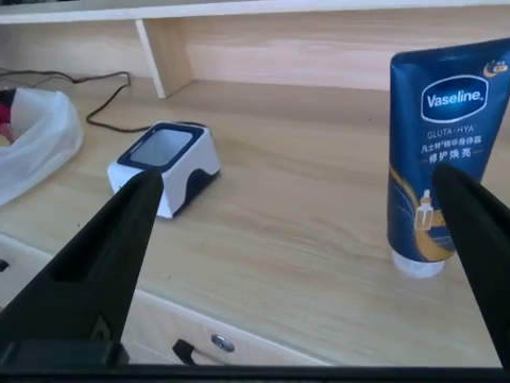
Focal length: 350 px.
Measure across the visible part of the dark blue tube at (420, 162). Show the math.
True size ≈ 17.0 cm
Opposite edges: (391, 247), (462, 44)
Apparent size = √((462 - 391)² + (247 - 44)²) = 215 px
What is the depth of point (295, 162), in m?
0.504
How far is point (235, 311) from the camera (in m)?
0.320
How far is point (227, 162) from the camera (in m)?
0.523
